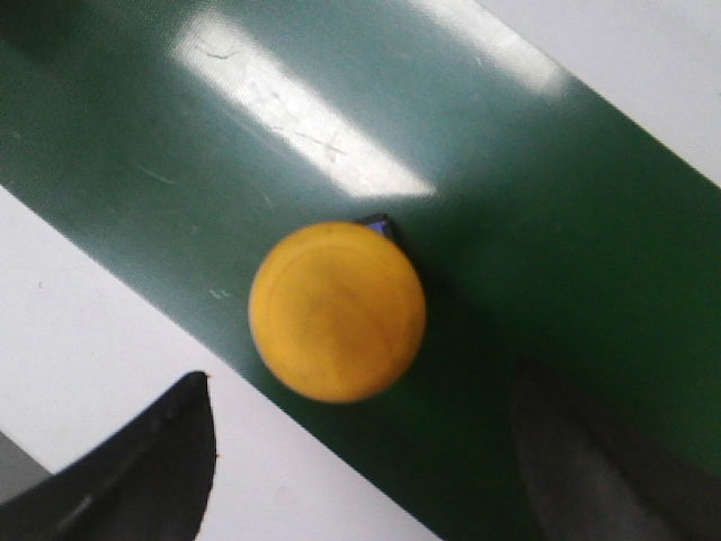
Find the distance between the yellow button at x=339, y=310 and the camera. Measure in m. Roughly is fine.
0.12 metres.

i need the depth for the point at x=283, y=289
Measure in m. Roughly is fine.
0.12 metres.

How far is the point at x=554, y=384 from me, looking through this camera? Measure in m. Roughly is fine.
0.10 metres.

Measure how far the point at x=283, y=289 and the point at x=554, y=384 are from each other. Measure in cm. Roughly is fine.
6 centimetres.

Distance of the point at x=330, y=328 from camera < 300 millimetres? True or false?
True.

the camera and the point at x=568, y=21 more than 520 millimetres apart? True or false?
False.

